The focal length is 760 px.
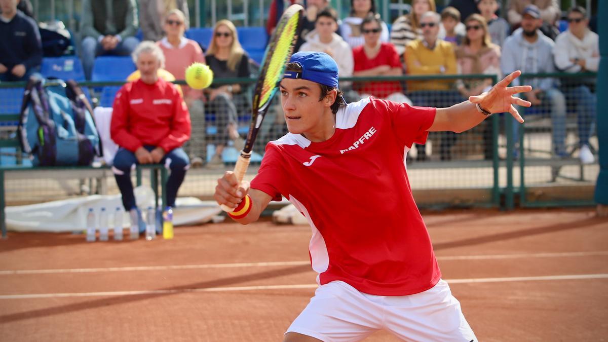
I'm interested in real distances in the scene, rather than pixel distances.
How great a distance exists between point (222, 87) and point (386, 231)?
23.5 ft

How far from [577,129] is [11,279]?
788 cm

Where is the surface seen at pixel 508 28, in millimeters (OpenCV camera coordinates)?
(3532, -2469, 13133)

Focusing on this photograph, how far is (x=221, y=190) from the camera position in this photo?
3.06m

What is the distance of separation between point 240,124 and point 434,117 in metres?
6.81

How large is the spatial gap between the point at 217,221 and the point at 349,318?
7.21 m

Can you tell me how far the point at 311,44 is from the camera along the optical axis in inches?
427

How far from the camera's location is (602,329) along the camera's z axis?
531 cm

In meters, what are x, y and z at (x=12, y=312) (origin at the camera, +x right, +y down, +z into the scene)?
(-2.30, 1.12, 6.00)

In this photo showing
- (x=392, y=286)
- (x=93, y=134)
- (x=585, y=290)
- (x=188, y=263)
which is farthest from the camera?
(x=93, y=134)

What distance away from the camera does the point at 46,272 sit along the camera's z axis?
7508mm

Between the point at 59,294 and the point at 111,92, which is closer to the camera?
the point at 59,294

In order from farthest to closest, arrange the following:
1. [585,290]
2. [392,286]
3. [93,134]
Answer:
1. [93,134]
2. [585,290]
3. [392,286]

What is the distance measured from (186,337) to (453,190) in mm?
6586

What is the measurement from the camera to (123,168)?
9180 millimetres

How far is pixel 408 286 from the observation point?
11.6 feet

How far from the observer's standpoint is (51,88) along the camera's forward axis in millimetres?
9734

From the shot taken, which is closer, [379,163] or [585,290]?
[379,163]

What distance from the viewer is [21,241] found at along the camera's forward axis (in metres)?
9.32

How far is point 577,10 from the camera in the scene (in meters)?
11.6

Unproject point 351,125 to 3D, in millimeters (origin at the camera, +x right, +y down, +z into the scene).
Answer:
(236, -227, 3789)

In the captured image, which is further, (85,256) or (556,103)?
(556,103)

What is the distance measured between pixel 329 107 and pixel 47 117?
656 cm
